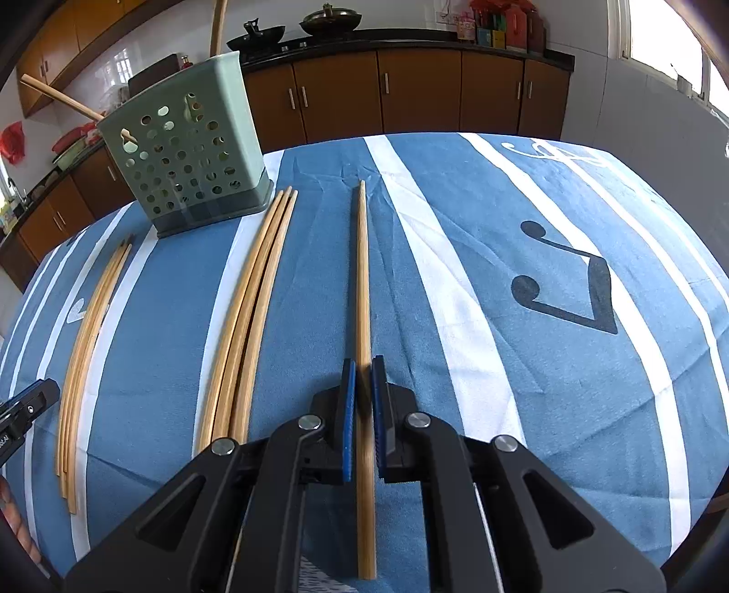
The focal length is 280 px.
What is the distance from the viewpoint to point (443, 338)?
14.0cm

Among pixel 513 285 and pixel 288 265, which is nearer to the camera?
pixel 513 285

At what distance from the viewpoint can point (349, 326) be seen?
0.490ft

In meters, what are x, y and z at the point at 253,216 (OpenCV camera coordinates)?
(-0.098, -0.070, 0.228)

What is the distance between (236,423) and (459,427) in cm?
10.3

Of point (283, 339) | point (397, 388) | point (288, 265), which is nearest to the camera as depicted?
point (397, 388)

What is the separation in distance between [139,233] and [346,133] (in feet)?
4.06

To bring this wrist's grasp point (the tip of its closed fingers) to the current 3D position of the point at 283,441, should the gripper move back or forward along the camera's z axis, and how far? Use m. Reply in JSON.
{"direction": "back", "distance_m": 0.060}

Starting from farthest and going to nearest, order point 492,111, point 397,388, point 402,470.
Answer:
point 492,111 > point 397,388 > point 402,470

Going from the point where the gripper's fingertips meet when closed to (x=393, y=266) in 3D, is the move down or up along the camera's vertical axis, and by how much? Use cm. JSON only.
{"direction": "up", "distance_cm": 5.5}

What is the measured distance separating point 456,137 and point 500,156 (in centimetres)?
7.0

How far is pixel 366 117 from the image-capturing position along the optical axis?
1.17 metres

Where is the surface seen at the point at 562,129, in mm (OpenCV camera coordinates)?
(1254, -1050, 1209)

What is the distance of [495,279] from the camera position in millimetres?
161

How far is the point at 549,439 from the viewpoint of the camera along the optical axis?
0.10 m

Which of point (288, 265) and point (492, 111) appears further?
point (492, 111)

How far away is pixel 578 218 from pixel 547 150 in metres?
0.19

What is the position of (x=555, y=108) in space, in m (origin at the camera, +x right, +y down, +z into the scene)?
(1.143, -1.119, 1.103)

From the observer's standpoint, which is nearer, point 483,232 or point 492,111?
point 483,232

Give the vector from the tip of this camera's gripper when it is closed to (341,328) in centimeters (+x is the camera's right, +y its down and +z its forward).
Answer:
(-1.3, -1.9, 2.0)

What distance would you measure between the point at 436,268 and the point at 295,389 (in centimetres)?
10.8

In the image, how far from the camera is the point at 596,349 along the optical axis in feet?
0.40

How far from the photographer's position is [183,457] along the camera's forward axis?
0.10 meters

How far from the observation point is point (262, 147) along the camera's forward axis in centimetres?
120.4

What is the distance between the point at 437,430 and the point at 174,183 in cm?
26.3

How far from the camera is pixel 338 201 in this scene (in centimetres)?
22.8

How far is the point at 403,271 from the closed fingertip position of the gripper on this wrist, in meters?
0.07
